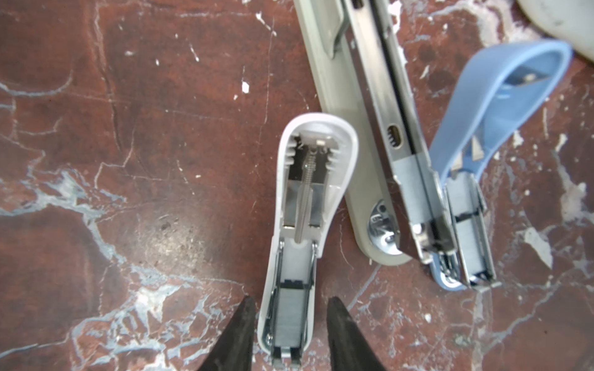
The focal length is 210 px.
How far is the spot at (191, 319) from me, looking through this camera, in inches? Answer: ~4.2 inches
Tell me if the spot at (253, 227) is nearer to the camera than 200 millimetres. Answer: yep
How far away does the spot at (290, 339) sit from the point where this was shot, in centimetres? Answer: ~10.5 centimetres
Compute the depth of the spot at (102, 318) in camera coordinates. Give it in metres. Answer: ~0.102 metres
